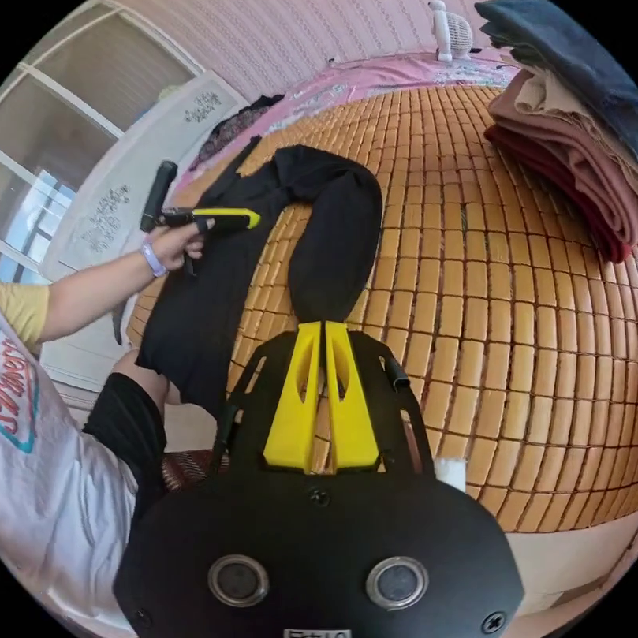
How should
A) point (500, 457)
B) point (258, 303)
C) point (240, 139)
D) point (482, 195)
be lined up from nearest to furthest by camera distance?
1. point (500, 457)
2. point (482, 195)
3. point (258, 303)
4. point (240, 139)

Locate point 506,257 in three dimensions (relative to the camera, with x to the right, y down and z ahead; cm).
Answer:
(19.2, -6.4, 17.3)

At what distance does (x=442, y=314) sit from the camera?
19.2cm

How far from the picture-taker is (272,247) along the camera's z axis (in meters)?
0.350

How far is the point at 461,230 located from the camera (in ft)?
0.678

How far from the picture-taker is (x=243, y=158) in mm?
642

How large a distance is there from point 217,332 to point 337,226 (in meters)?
0.246

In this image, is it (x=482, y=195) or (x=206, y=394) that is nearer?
(x=482, y=195)

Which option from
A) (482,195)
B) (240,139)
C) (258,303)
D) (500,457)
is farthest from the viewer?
(240,139)

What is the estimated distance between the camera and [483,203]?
0.202 metres

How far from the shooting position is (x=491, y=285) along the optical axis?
17.5 centimetres

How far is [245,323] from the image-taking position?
1.039 feet

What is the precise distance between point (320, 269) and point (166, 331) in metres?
0.391

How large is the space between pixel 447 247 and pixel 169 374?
0.540m

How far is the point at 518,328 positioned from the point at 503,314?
0.020m

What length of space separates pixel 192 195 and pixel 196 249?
727 millimetres

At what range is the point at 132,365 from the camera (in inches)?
19.23

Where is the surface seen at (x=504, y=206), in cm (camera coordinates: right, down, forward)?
(21.9, -13.6, 18.8)

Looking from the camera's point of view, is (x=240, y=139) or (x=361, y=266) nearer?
(x=361, y=266)

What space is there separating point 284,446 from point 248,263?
13.57 inches

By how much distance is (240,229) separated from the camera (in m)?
0.381

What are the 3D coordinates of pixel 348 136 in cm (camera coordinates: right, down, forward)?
(6.3, -39.9, 38.9)

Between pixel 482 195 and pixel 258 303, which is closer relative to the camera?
pixel 482 195
